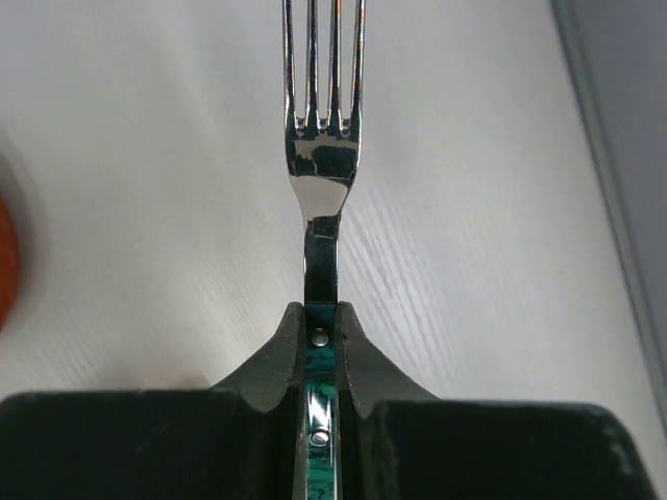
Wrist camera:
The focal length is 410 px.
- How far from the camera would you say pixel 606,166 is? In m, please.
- ~0.274 m.
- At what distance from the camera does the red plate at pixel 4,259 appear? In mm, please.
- ~223 mm.
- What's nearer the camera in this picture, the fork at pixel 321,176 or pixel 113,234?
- The fork at pixel 321,176.
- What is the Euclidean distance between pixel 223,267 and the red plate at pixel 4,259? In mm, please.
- ~118 mm.
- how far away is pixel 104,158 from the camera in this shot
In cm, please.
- ~22.6 cm.
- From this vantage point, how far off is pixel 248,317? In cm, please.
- ~25.6 cm.
